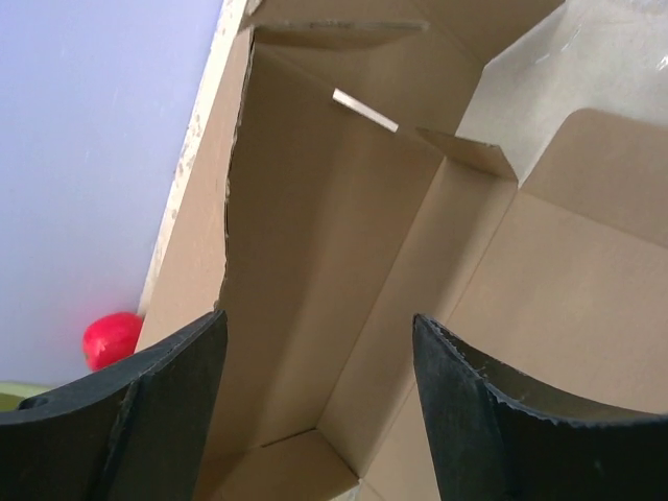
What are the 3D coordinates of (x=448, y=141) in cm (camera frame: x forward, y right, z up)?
(26.3, 7.0, 7.3)

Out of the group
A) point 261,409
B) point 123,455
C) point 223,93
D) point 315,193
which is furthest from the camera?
point 261,409

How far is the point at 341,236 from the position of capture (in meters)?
0.264

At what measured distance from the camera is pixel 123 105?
438mm

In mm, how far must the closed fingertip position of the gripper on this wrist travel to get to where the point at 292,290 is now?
114

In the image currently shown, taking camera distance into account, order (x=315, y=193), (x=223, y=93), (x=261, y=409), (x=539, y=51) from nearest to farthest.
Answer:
(x=223, y=93) → (x=315, y=193) → (x=539, y=51) → (x=261, y=409)

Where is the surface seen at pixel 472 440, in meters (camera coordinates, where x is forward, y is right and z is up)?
(0.084, 0.027, -0.039)

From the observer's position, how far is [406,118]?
0.253 meters

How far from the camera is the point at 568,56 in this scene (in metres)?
0.253

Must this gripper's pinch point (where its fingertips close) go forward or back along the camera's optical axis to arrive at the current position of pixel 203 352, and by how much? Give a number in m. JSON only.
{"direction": "back", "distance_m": 0.028}

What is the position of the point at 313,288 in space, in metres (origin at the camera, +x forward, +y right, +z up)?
(0.272, -0.018, -0.023)

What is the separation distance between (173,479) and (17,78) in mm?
427

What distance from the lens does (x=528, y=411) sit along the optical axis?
0.210ft

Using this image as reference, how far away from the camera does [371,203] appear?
268 millimetres

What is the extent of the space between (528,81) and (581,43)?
35 millimetres

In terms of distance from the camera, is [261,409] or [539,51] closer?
[539,51]

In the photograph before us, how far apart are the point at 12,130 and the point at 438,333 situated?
448 millimetres

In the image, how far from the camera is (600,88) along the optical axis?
24.2 centimetres

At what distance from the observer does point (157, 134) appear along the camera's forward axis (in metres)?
0.475

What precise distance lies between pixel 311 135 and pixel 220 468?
0.820 feet

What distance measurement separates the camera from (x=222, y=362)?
0.455 feet

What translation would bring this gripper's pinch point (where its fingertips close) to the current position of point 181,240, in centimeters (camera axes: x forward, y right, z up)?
(2.9, -6.1, 3.0)

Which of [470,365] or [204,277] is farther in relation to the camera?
[204,277]

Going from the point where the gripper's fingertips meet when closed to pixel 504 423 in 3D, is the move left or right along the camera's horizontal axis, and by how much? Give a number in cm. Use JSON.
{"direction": "right", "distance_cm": 3.6}

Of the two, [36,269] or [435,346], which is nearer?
[435,346]

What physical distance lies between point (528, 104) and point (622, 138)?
60 mm

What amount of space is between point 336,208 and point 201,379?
0.491 feet
